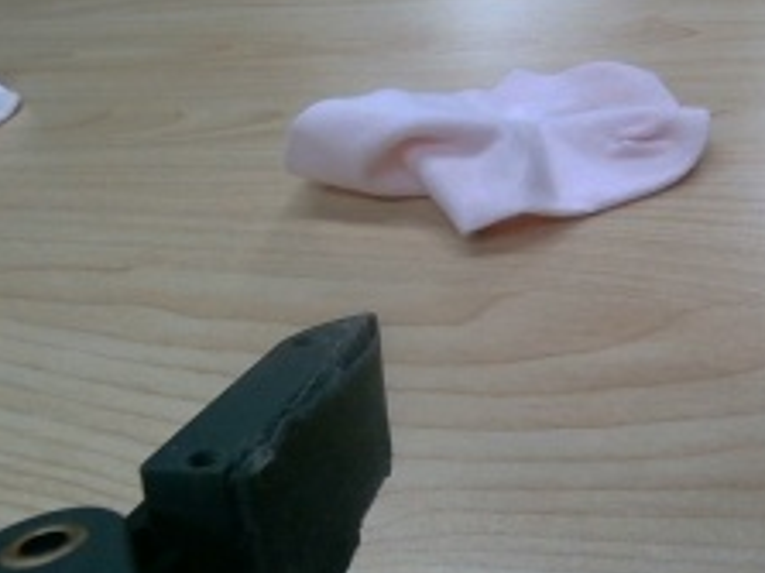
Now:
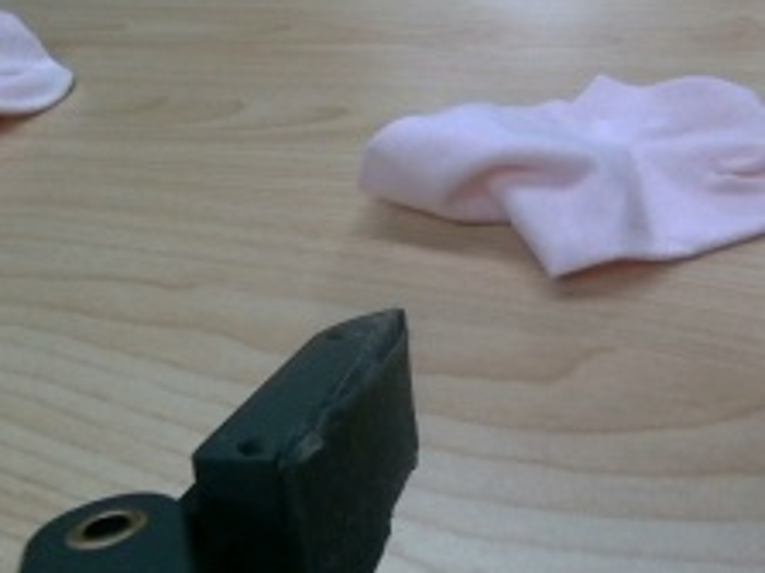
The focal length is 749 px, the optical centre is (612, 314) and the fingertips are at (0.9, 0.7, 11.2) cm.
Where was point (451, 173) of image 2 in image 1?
[368, 146]
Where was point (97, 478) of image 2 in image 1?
[31, 436]
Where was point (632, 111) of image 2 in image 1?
[542, 95]
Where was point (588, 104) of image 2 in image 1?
[503, 92]
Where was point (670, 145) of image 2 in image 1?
[575, 120]
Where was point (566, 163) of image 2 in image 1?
[474, 133]
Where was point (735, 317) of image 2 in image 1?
[632, 260]
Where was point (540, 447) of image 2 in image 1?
[449, 378]
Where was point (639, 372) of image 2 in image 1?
[542, 310]
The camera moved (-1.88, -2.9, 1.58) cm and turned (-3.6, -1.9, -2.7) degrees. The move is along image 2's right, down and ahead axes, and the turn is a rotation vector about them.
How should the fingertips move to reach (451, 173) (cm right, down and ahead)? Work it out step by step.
Match in image 1: (368, 146)
Lens distortion: small
Without the rotation = (368, 146) rotated by (3.6, 1.9, 2.7) degrees = (401, 87)
Shift in y = 87 - 173 = -86 px
Pixels from centre = 87 - 314 = -227 px
Depth = (focal length * move down - pixels from centre * move ahead) / shift = (749 * (-2.9) - (-227) * 1.58) / (-86) = (-2172.1 - (-358.66)) / (-86) = -1813.44 / (-86) = 21.1 cm
Right of the camera = (x - centre x) * depth / focal length = (451 - 612) * 21.1 / 749 = -4.5 cm
Down from the camera = (y - centre y) * depth / focal length = (173 - 314) * 21.1 / 749 = -4.0 cm
From the fingertips = (right, down, depth) - fingertips = (-4.5, -4.0, 21.1) - (0.9, 0.7, 11.2) = (-5.4, -4.7, 9.9) cm
Between the fingers? no
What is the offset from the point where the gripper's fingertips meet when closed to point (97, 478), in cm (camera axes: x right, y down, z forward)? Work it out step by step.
Match in image 1: (31, 436)
Lens distortion: small
Without the rotation = (31, 436) rotated by (3.6, 1.9, 2.7) degrees = (70, 360)
Shift in y = 360 - 478 = -118 px
Pixels from centre = 360 - 314 = 46 px
Depth = (focal length * move down - pixels from centre * move ahead) / shift = (749 * (-2.9) - 46 * 1.58) / (-118) = (-2172.1 - 72.68) / (-118) = -2244.78 / (-118) = 19.0 cm
Right of the camera = (x - centre x) * depth / focal length = (97 - 612) * 19.0 / 749 = -13.1 cm
Down from the camera = (y - centre y) * depth / focal length = (478 - 314) * 19.0 / 749 = 4.2 cm
From the fingertips = (right, down, depth) - fingertips = (-13.1, 4.2, 19.0) - (0.9, 0.7, 11.2) = (-14.0, 3.5, 7.8) cm
Between the fingers? no
